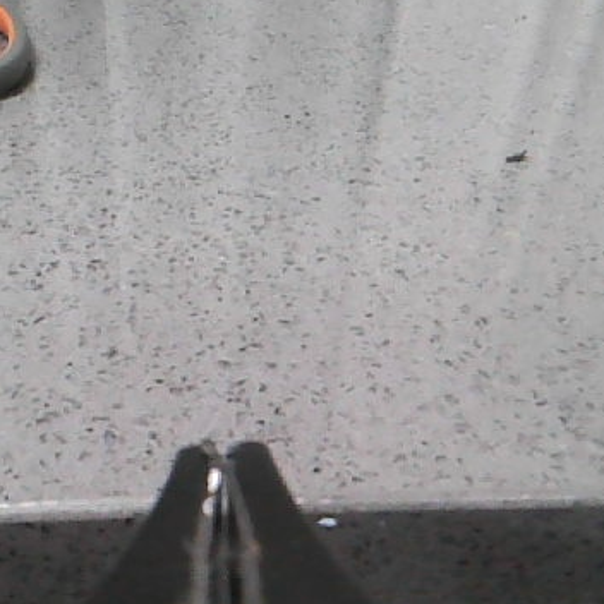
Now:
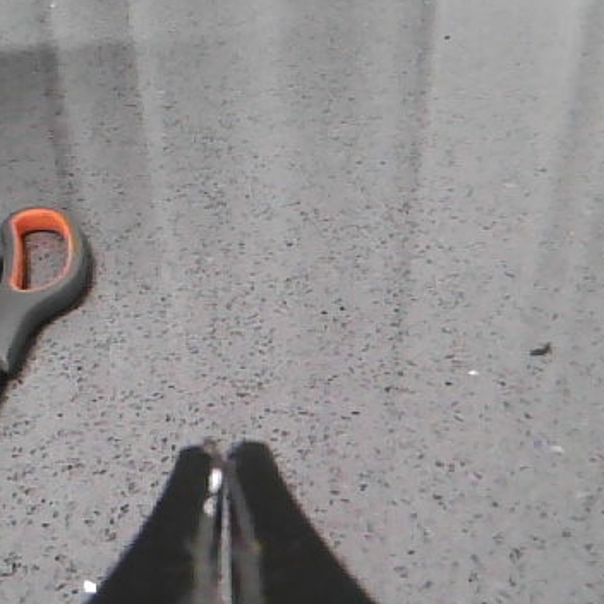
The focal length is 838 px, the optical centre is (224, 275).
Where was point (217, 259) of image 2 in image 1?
[173, 66]
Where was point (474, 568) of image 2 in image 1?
[436, 331]
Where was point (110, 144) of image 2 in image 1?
out of view
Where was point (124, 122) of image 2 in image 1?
out of view
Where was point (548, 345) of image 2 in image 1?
[523, 154]
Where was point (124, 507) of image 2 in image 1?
[54, 262]
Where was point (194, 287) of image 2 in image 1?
[147, 87]
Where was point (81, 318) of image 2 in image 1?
[19, 104]
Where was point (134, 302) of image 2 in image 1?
[80, 95]
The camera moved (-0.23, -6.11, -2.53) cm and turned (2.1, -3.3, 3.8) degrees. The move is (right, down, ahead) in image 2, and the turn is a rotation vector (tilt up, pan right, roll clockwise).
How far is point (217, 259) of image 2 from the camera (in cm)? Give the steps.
Match in image 1: (173, 66)
Lens distortion: small
With the camera's turn undone = (173, 66) rotated by (-2.1, 3.3, -3.8) degrees = (209, 101)
Parallax in y = 101 - 259 = -158 px
Pixels from centre = 101 - 275 = -174 px
Depth = (focal length × move down - pixels from centre × move ahead) / parallax = (838 × (-6.11) - (-174) × (-2.53)) / (-158) = (-5120.18 - 440.22) / (-158) = -5560.4 / (-158) = 35.2 cm
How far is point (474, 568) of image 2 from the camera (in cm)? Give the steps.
Match in image 1: (436, 331)
Lens distortion: small
With the camera's turn undone = (436, 331) rotated by (-2.1, 3.3, -3.8) degrees = (493, 347)
Parallax in y = 347 - 568 = -221 px
Pixels from centre = 347 - 275 = 72 px
Depth = (focal length × move down - pixels from centre × move ahead) / parallax = (838 × (-6.11) - 72 × (-2.53)) / (-221) = (-5120.18 - (-182.16)) / (-221) = -4938.02 / (-221) = 22.3 cm
